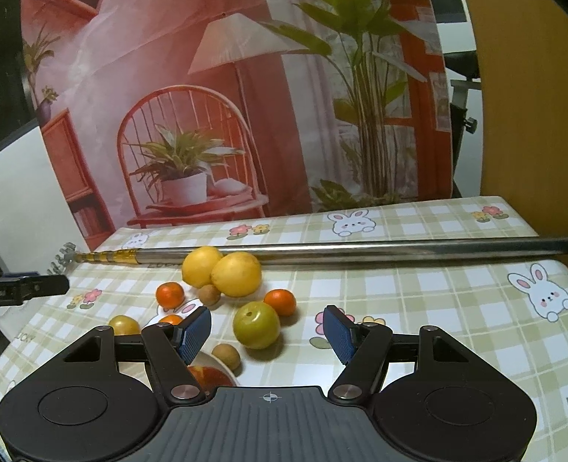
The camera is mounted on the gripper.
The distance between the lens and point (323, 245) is 35.3 centimetres.
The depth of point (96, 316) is 34.7 centimetres.
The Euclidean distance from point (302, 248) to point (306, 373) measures 17.1 centimetres.
